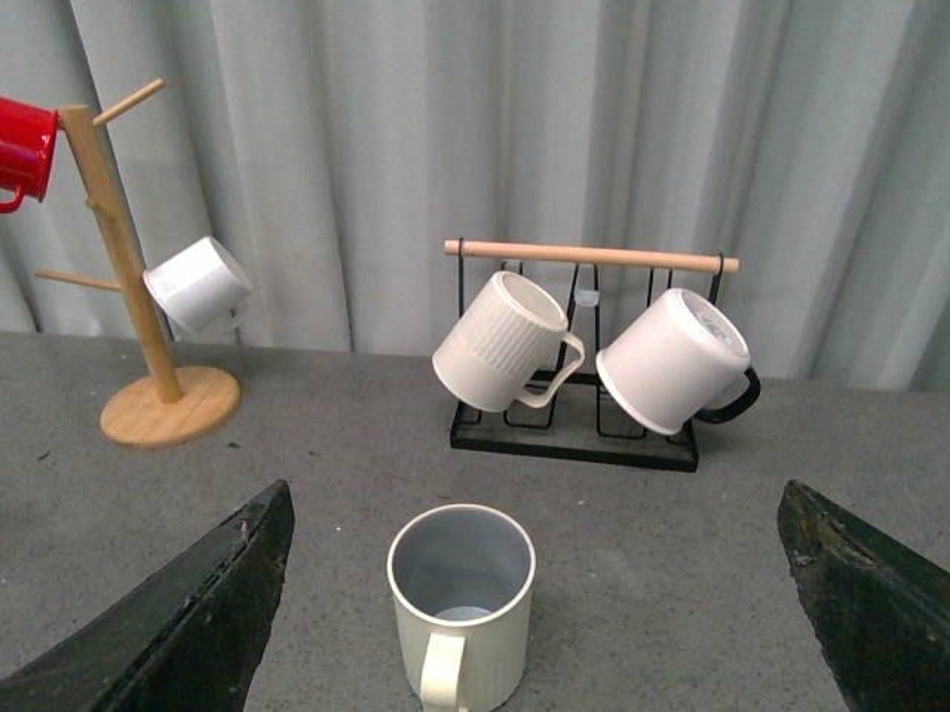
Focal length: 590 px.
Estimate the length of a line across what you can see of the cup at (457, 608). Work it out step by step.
True size ≈ 7.0 cm
Opposite edges: (395, 608), (529, 608)
Size in pixels = 529 − 395 = 134 px
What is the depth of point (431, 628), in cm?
29.7
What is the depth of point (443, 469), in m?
0.527
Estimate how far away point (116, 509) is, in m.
0.485
